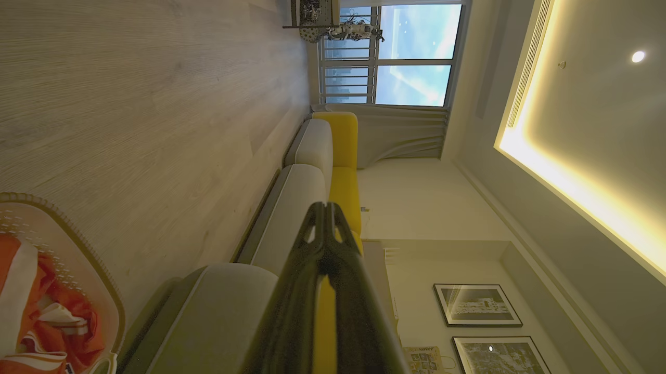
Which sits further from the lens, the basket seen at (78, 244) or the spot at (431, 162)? spot at (431, 162)
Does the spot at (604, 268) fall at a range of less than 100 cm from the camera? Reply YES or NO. NO.
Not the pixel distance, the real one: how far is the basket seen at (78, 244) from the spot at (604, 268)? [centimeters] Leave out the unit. 290.2
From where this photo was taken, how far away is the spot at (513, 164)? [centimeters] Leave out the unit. 286.8
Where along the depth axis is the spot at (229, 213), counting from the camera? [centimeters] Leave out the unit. 112.0
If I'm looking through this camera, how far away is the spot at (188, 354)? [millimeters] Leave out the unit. 505
